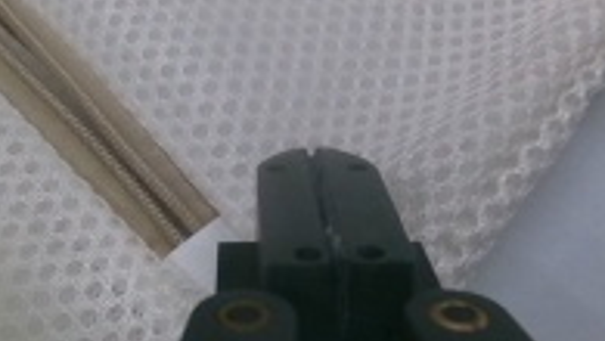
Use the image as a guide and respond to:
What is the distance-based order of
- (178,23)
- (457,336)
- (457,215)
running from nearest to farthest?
(457,336), (457,215), (178,23)

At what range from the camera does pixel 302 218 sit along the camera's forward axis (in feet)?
0.267

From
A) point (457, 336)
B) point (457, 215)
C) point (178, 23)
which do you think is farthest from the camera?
point (178, 23)

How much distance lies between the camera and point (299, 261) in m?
0.073

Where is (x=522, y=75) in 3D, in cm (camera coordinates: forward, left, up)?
(10.5, -3.3, 1.4)

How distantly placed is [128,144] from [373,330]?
0.161 feet

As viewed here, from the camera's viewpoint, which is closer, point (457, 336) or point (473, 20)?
point (457, 336)

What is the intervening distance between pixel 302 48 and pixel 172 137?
0.093 ft

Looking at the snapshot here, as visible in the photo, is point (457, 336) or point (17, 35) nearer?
point (457, 336)

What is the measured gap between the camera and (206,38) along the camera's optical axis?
4.53 inches

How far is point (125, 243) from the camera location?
93 mm

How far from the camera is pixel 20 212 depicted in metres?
0.094

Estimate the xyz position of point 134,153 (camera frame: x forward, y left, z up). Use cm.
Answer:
(10.2, 2.6, 0.3)

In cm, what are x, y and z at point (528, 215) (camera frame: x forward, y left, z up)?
(12.4, -4.0, -0.8)

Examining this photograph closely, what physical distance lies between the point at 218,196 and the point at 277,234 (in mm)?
22

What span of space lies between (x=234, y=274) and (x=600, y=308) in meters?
0.070

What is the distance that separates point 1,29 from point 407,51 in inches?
2.92

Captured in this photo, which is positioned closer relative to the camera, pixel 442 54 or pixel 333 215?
pixel 333 215

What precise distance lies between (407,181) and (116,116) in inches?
1.82

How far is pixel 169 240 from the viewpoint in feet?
0.311

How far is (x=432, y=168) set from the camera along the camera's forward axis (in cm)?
9.8

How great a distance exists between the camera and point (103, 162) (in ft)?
0.332

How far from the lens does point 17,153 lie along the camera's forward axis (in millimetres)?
98
